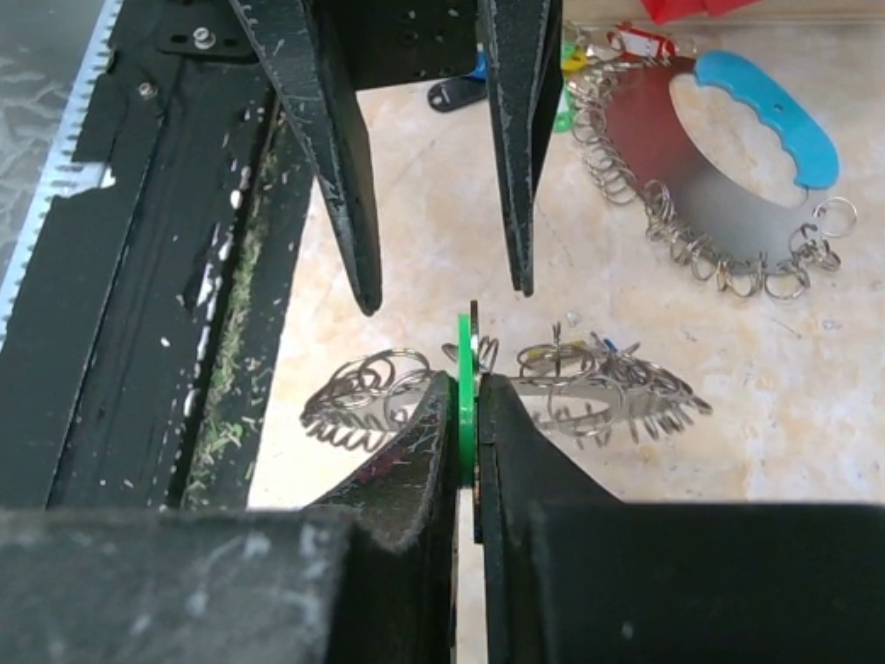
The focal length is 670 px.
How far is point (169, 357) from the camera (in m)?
0.374
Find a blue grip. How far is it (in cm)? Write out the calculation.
Location: (721, 68)
Edges: (708, 51), (834, 183)
Size in the image = sqrt((834 - 708)**2 + (183 - 51)**2) = 182 px
Real size ~ 11.7 cm
Depth = focal length * real size / size in the image = 670 * 11.7 / 182 = 43.1 cm
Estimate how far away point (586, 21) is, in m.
0.437
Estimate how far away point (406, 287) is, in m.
0.387
